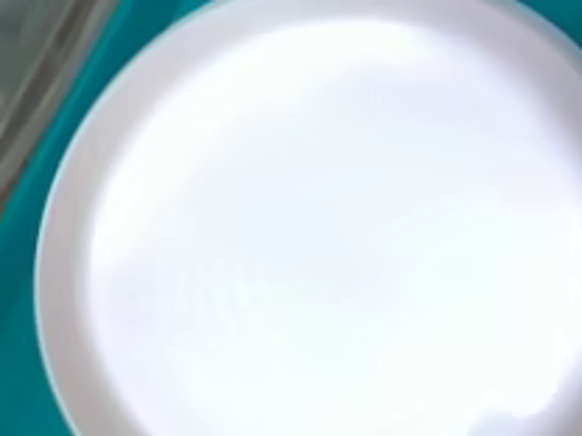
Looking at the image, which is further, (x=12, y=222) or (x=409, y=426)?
(x=12, y=222)

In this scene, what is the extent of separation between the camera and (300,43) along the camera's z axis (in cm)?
31.3

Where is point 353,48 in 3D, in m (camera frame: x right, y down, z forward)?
(0.019, -0.054, 0.310)

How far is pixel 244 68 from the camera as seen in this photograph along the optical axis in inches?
12.47

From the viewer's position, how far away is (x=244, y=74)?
317mm

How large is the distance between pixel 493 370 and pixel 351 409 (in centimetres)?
4.3

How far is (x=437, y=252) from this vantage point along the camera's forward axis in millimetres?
294

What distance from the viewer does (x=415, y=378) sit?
285 millimetres

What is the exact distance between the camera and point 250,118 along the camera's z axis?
0.318 m

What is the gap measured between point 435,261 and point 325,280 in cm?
3.4

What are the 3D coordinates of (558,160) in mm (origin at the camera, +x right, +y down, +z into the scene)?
(75, -16, 287)

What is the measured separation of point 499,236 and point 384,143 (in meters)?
0.046

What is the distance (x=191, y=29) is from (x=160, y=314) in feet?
0.318

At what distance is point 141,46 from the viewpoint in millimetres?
341

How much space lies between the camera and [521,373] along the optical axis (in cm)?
27.7

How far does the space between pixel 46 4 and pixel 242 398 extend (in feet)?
0.517

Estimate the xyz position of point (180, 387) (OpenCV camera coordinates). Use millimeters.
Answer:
(-37, 57, 301)

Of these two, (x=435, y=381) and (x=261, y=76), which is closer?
(x=435, y=381)

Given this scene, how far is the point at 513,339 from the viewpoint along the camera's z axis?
0.919ft

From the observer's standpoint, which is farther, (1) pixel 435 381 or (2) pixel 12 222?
(2) pixel 12 222

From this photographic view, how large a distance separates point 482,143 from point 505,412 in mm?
82
